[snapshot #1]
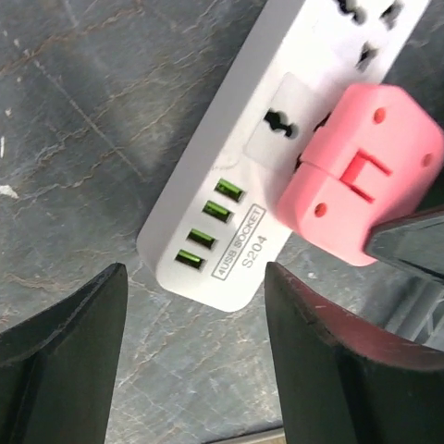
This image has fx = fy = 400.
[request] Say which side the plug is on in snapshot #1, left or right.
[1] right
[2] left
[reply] 1
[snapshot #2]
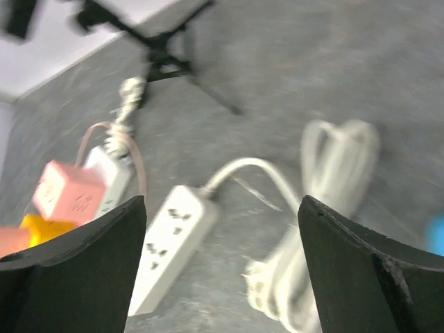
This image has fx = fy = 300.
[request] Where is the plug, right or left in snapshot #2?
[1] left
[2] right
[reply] 1
